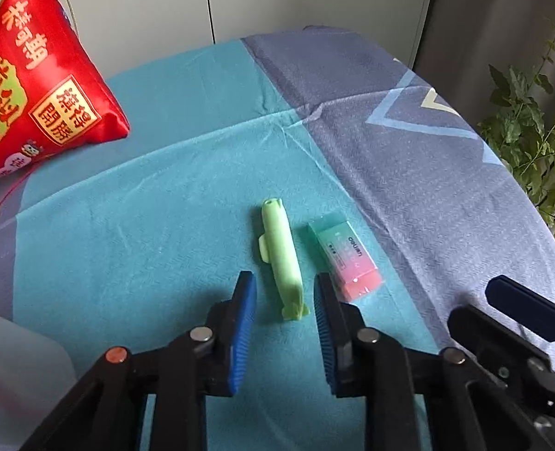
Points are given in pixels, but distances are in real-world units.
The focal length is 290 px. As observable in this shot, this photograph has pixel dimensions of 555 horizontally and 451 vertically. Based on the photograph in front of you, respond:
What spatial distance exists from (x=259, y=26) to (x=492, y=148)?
18.45 inches

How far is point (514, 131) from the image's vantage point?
29.5 centimetres

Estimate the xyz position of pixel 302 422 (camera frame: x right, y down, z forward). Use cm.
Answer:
(1.0, 9.1, 10.7)

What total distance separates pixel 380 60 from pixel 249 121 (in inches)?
6.84

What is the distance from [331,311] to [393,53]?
0.747 meters

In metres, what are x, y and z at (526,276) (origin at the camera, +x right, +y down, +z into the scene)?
(0.166, 0.037, 0.133)

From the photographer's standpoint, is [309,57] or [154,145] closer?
[154,145]

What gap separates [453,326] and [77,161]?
0.917 feet

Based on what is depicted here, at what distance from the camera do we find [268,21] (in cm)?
44.6

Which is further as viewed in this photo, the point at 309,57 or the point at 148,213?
the point at 309,57

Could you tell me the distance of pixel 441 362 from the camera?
0.064 m

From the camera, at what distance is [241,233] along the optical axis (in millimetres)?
158

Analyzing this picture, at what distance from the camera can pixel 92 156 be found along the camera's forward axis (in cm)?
19.2

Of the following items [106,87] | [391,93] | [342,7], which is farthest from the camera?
[342,7]

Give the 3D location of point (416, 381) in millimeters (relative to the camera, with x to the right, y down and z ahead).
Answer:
(38, 45, 64)

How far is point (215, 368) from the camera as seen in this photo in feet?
0.231

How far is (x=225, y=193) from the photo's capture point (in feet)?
0.560

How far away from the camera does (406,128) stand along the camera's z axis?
0.199 meters

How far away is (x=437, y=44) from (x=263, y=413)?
0.858m

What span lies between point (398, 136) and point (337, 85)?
0.250 feet

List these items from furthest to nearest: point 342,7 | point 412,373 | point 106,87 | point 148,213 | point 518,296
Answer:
point 342,7 → point 106,87 → point 148,213 → point 518,296 → point 412,373

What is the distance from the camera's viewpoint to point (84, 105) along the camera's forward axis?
16.6 cm
